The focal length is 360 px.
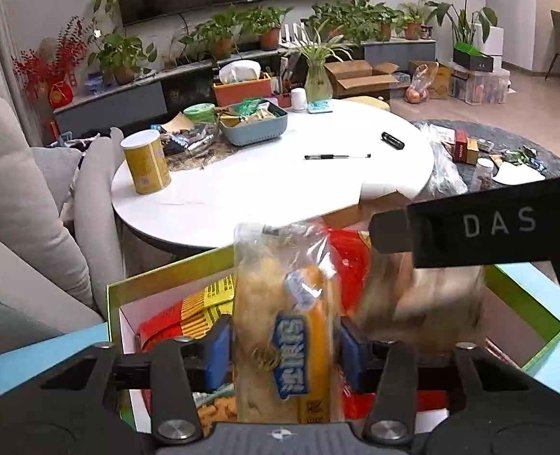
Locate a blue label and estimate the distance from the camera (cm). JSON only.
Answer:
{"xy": [287, 327], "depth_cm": 12.5}

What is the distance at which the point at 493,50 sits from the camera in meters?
2.371

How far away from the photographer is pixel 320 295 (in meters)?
0.128

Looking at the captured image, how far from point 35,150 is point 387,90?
6.618 feet

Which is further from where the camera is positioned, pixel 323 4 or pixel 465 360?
pixel 323 4

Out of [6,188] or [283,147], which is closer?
[6,188]

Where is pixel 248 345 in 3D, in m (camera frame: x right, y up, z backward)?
(-0.012, -0.042, -0.126)

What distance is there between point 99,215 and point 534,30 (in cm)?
433.1

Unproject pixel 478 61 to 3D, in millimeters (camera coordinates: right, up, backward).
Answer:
(1362, 1159, -2039)

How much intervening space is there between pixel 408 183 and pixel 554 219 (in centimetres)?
61.3

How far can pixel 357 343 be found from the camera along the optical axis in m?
0.109

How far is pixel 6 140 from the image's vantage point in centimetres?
29.2

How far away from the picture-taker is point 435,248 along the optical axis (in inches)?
3.70

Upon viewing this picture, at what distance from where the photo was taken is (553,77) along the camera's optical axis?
3.131 meters

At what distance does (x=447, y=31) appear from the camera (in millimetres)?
2359

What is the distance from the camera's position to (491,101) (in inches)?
88.53

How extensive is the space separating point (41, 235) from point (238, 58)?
74.72 inches
